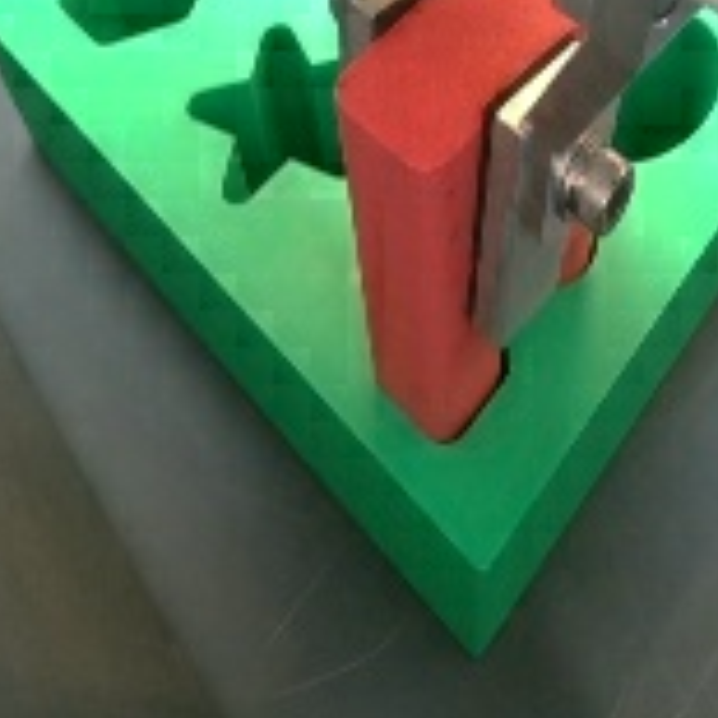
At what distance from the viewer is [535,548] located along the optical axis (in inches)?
7.15

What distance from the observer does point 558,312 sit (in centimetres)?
17.7

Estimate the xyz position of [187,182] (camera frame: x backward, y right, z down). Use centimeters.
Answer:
(-20.9, -4.8, -3.7)

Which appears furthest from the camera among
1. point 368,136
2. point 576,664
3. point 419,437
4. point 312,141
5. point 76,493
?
point 312,141

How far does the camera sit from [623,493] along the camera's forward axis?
20.7 cm

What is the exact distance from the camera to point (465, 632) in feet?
0.599

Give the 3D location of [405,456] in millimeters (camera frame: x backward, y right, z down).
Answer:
(-166, 11, 17)

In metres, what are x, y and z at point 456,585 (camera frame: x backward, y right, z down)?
(-0.169, 0.023, 0.040)

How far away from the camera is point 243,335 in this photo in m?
0.200

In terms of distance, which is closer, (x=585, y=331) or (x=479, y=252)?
(x=479, y=252)

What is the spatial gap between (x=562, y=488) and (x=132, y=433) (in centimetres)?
13.5

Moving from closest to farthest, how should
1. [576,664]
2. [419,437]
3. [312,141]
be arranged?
[419,437] < [576,664] < [312,141]

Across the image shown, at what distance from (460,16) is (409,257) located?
32 millimetres

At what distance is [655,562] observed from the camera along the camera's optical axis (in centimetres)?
19.8

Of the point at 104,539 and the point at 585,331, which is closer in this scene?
the point at 585,331

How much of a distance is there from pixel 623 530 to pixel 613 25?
13.5 centimetres

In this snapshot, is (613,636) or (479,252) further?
(613,636)

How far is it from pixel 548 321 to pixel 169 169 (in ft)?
0.367

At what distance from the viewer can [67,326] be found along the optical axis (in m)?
0.255

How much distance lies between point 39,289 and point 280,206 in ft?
0.363

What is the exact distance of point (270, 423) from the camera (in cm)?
23.0

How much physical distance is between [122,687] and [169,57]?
0.141m

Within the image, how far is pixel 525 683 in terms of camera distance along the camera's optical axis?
188mm
